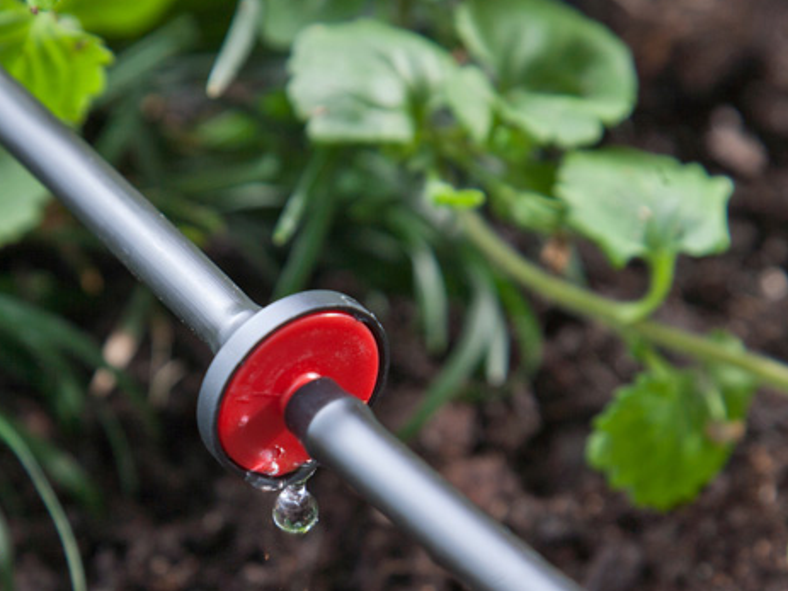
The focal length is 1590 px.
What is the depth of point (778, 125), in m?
0.333
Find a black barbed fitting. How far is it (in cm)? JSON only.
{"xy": [281, 375], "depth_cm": 17.5}
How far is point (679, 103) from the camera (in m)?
0.341
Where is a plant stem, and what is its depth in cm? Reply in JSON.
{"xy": [708, 348], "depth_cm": 25.9}
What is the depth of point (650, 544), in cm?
27.2
